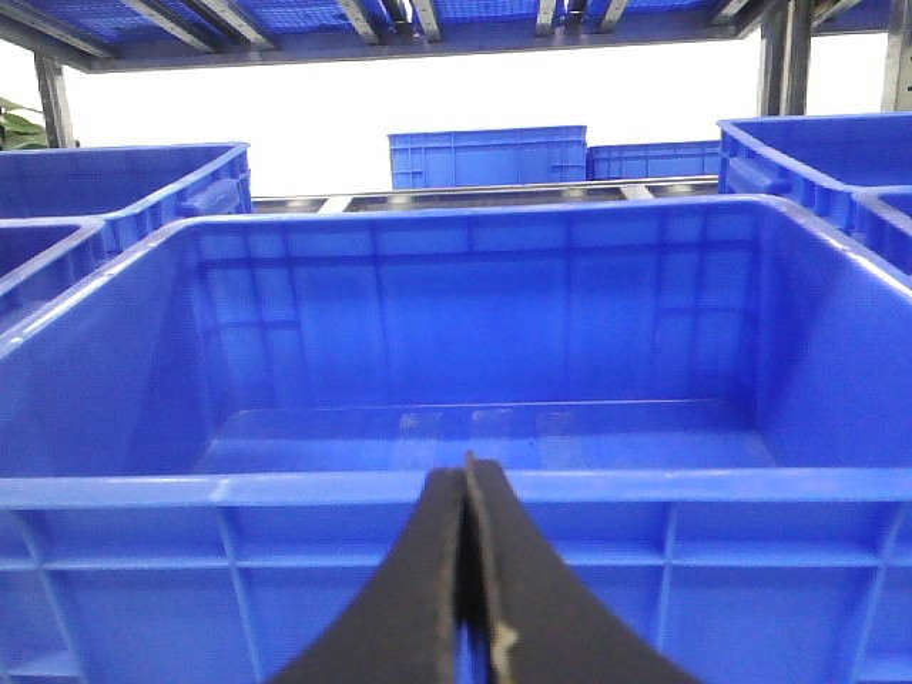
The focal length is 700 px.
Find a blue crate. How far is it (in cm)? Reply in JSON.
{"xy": [510, 156], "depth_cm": 144.1}
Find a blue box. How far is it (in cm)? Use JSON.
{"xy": [657, 160], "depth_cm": 168.0}
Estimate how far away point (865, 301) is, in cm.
35.1
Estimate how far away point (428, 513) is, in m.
0.095
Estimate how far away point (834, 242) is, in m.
0.385
